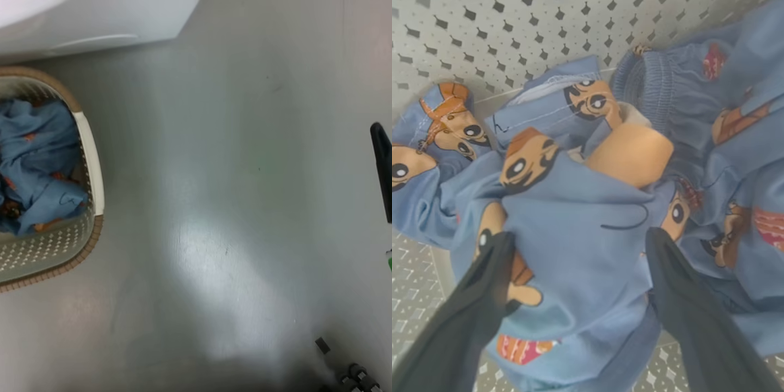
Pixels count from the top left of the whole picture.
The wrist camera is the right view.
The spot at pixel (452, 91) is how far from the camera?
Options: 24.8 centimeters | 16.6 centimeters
16.6 centimeters
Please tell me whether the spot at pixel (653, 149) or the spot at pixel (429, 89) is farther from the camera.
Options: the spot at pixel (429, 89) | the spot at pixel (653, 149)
the spot at pixel (429, 89)
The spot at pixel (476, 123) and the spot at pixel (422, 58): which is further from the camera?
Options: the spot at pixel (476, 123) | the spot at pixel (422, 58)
the spot at pixel (476, 123)
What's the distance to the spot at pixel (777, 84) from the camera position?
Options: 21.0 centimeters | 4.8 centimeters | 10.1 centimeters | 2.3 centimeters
10.1 centimeters
